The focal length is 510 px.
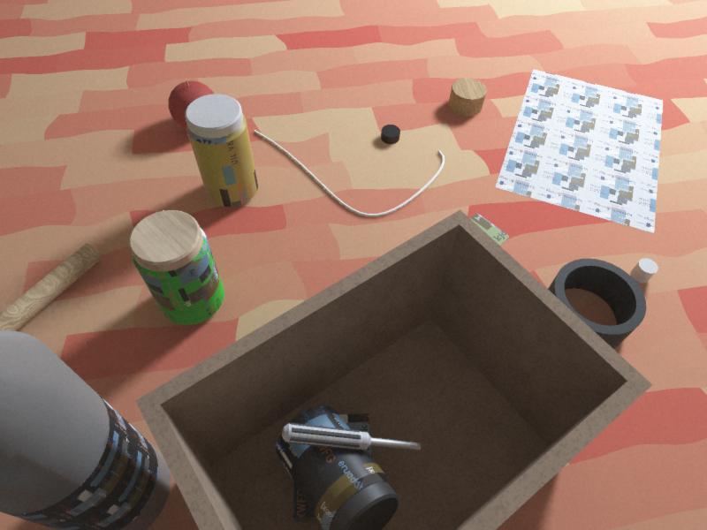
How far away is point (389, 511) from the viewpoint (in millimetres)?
389

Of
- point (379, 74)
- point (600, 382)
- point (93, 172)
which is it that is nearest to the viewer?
point (600, 382)

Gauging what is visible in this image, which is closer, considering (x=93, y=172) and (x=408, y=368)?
(x=408, y=368)

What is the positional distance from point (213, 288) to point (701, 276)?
0.58 m

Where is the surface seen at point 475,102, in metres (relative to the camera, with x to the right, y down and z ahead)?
(0.184, -0.245, 0.766)

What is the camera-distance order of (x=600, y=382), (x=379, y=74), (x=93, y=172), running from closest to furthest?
(x=600, y=382), (x=93, y=172), (x=379, y=74)

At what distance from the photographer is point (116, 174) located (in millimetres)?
698

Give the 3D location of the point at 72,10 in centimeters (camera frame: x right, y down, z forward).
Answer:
(-51.8, -46.9, 93.3)

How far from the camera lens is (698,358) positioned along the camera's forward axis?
559 millimetres

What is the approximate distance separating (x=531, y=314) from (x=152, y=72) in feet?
2.38

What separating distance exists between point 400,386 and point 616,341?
233 millimetres

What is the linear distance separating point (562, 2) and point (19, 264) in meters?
1.03

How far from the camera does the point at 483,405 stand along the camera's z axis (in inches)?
20.44

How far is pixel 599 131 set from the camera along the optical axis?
773 mm

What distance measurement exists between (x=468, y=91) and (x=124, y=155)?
515 mm

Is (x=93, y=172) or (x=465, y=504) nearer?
(x=465, y=504)

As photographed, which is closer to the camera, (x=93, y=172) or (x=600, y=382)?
(x=600, y=382)

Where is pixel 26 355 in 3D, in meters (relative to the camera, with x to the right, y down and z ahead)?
(-0.179, 0.050, 0.277)

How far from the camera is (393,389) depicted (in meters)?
0.53

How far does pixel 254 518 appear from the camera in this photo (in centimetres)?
45.5

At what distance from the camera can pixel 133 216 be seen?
25.80 inches

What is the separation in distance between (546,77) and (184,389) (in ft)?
2.55

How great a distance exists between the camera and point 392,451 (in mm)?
491
